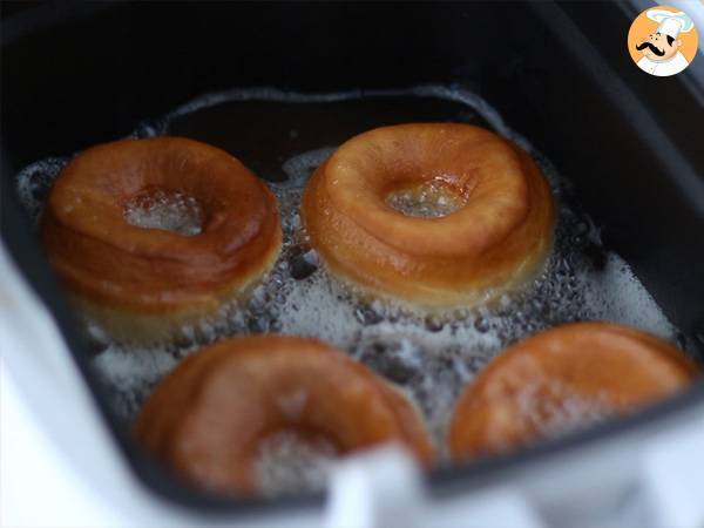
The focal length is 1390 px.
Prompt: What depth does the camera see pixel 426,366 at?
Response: I'd estimate 49.4 centimeters.

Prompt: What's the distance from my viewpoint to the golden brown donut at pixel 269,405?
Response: 42.9 centimeters or so.

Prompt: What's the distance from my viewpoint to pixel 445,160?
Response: The depth is 53.6 centimeters.

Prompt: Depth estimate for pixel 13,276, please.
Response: I'd say 40.3 centimeters.

